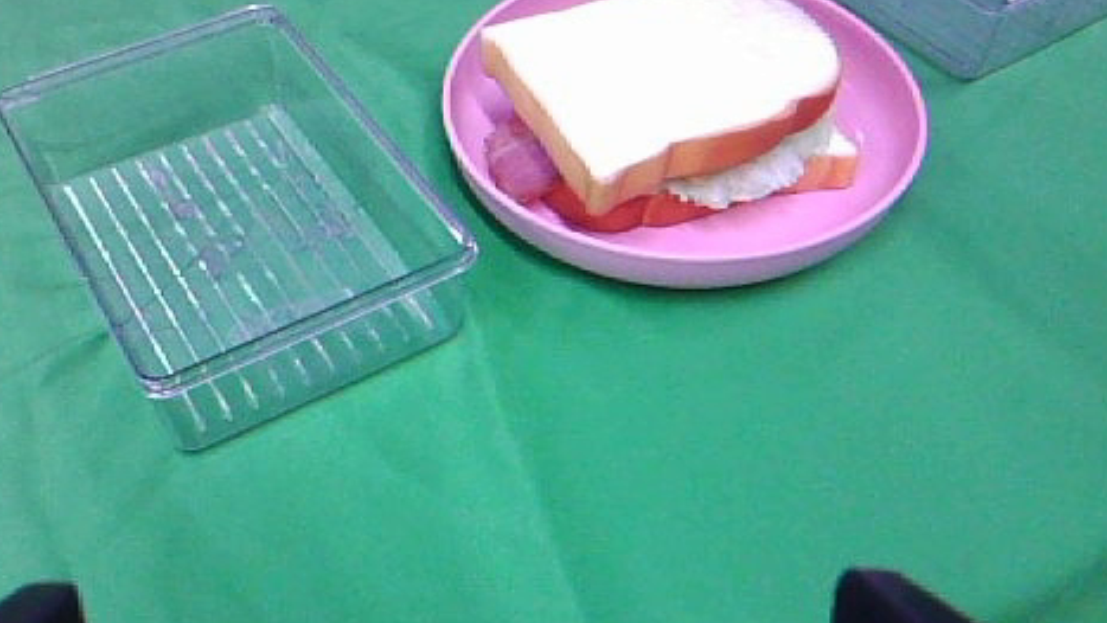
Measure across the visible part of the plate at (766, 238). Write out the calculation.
Actual size ≈ 20.8 cm
Opposite edges: (444, 123), (925, 123)
Size in the image = 925 − 444 = 481 px
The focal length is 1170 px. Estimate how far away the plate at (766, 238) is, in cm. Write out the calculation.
Distance = focal length × actual size ÷ size in the image = 1170 × 20.8 ÷ 481 = 50.6 cm
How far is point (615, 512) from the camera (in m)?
0.417
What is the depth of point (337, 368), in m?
0.444
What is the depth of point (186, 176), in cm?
53.8
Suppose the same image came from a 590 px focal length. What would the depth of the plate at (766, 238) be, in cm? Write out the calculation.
Distance = focal length × actual size ÷ size in the image = 590 × 20.8 ÷ 481 = 25.5 cm
